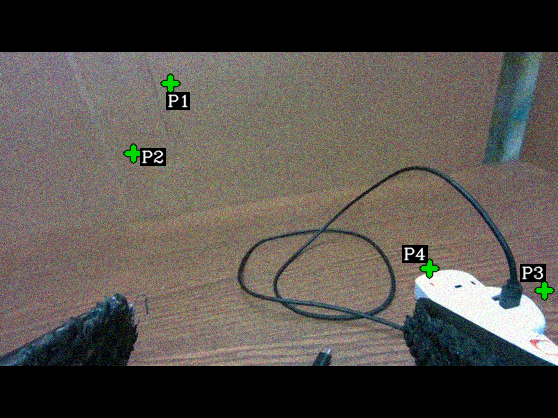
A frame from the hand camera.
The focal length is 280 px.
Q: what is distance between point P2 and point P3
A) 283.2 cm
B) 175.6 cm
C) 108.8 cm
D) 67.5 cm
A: D
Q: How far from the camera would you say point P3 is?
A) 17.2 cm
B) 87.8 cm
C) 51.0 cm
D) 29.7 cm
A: D
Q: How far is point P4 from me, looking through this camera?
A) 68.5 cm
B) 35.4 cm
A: B
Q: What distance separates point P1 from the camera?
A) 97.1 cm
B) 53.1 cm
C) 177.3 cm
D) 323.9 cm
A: B
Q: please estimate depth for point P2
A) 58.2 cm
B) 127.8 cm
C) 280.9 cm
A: A
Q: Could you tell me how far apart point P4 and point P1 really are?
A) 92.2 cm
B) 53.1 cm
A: B
